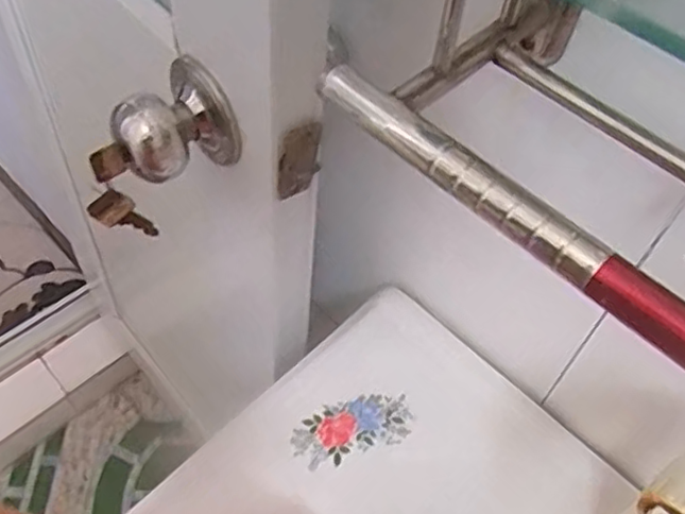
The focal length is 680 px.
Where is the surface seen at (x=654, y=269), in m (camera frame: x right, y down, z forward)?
(0.176, 0.007, 0.385)

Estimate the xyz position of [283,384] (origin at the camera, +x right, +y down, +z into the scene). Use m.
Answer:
(-0.047, 0.101, 0.539)

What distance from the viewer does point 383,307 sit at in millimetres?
574

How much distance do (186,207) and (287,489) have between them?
31.66 inches

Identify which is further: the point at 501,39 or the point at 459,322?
the point at 459,322

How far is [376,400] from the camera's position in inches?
20.93

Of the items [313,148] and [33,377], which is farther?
[33,377]

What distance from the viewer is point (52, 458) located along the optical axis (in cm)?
116.6

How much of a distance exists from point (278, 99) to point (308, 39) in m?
0.04

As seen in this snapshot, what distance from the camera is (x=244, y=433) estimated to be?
0.51m

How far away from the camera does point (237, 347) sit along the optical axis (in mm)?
1328

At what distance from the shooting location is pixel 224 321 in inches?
51.51

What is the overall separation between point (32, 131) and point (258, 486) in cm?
131.9

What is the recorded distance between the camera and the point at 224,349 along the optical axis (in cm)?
131.9

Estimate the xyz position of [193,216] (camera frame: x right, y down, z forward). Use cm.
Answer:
(-26.7, -7.3, 122.9)

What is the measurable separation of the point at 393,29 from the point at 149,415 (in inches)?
42.58

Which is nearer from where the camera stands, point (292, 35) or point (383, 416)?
point (292, 35)

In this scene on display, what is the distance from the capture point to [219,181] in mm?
1213

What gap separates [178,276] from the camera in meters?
1.26

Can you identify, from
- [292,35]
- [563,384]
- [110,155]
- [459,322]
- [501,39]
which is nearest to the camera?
[501,39]

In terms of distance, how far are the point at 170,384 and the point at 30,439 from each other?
0.26 meters

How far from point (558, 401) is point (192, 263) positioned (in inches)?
34.49

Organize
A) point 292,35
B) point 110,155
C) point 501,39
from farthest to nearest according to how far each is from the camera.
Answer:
1. point 110,155
2. point 292,35
3. point 501,39
